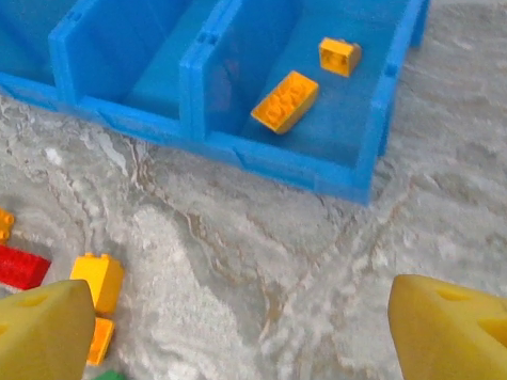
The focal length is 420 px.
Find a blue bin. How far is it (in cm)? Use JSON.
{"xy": [148, 27], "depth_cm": 48.9}
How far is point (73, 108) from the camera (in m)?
0.433
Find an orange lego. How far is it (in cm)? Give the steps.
Pixel: (289, 101)
Edges: (265, 125), (310, 80)
Size in the image = √((310 − 265)² + (125 − 80)²) = 64 px
Real size ≈ 6.4 cm
Distance = focal length × real size / size in the image = 420 × 6.4 / 64 = 42.0 cm
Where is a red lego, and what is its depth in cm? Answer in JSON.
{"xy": [18, 268], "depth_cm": 37.7}
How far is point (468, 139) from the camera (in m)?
0.364
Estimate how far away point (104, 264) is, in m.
0.347
